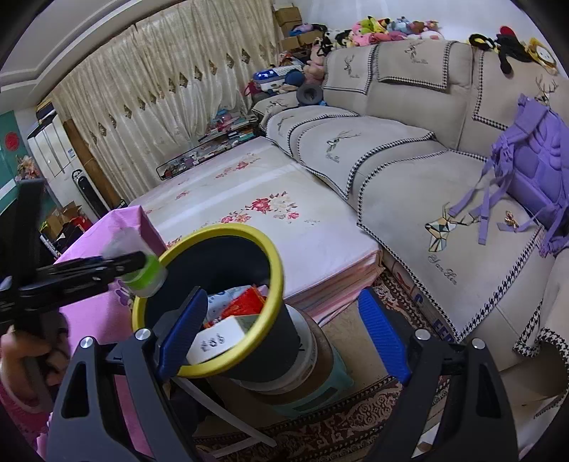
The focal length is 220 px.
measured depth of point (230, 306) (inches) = 12.9
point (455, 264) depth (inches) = 15.9
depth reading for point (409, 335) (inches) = 2.7
